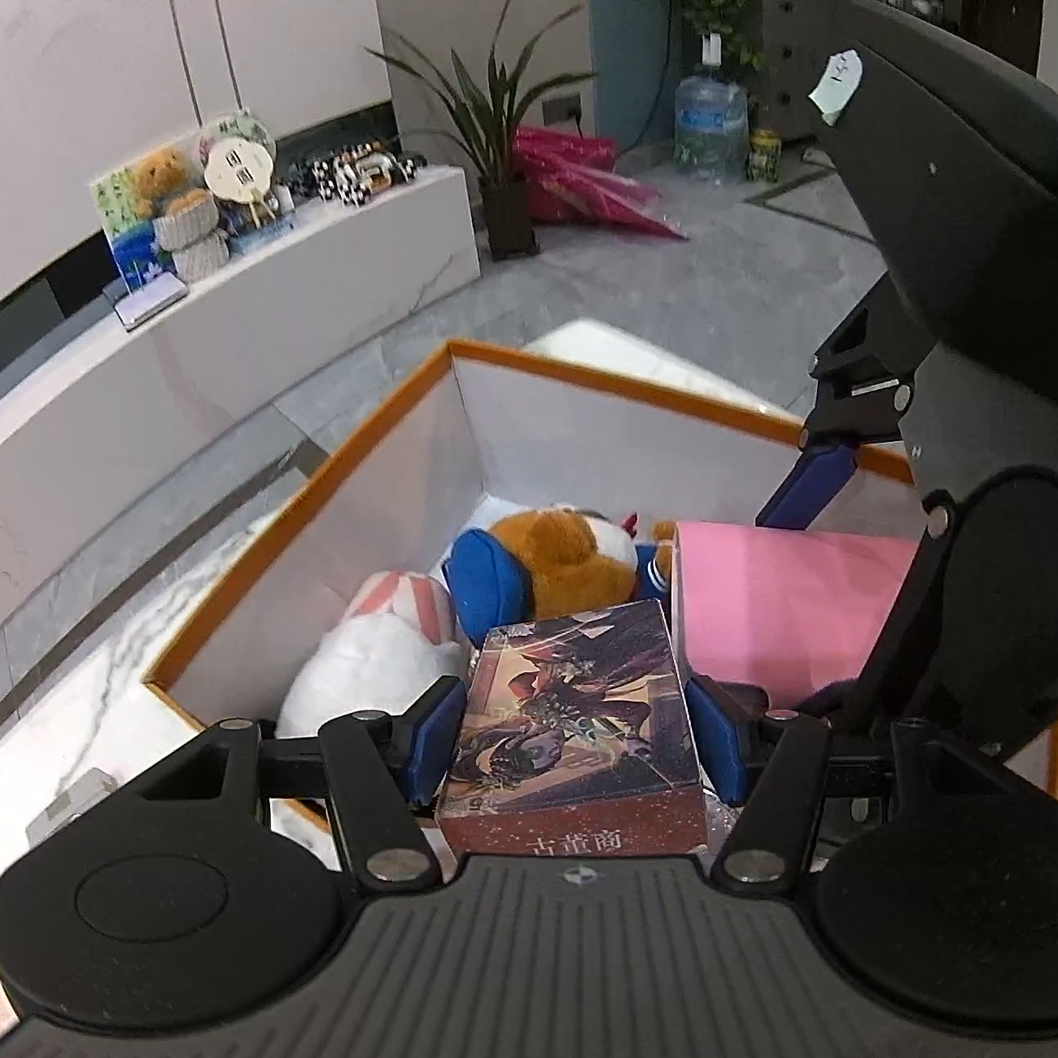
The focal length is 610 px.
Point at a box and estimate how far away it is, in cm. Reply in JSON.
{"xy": [573, 758], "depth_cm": 11.1}
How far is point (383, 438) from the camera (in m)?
0.24
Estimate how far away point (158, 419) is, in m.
0.92
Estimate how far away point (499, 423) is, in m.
0.28
